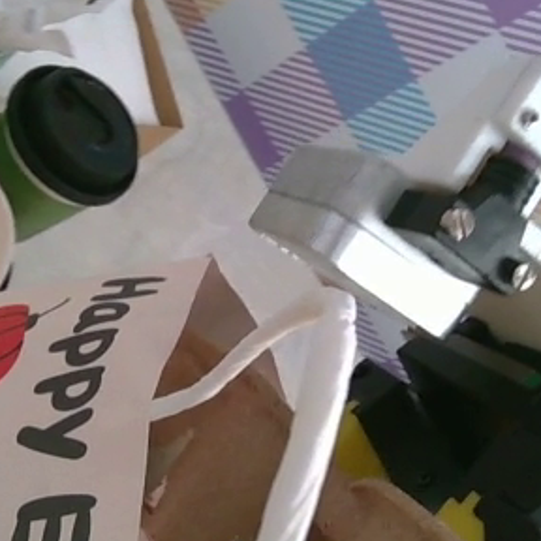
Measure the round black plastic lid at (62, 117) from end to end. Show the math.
True size ≈ 8.6 cm
Opposite edges: (32, 72), (116, 199)
Size in the image = sqrt((116 - 32)^2 + (199 - 72)^2) = 152 px
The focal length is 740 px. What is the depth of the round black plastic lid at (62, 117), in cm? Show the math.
Depth = focal length * true size / size in the image = 740 * 8.6 / 152 = 41.9 cm
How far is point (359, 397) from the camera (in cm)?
20.1
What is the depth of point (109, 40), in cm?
59.5
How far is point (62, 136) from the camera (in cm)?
41.6
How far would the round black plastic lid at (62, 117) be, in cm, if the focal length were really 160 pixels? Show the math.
Depth = focal length * true size / size in the image = 160 * 8.6 / 152 = 9.1 cm
